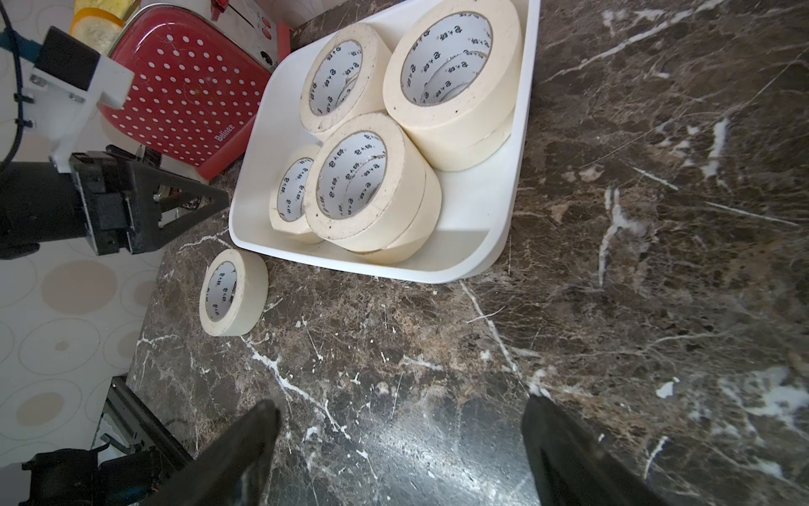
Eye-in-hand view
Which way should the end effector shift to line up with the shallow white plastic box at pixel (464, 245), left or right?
right

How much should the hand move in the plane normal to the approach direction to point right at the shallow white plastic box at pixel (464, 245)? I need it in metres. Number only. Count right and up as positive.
[0.056, -0.025]

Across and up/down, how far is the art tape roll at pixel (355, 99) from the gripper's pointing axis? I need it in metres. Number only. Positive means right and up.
[-0.048, 0.088]

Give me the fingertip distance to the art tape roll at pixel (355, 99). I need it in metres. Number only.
0.258

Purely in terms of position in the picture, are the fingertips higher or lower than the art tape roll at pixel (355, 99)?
lower

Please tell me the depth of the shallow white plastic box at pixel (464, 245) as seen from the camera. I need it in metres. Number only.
0.264

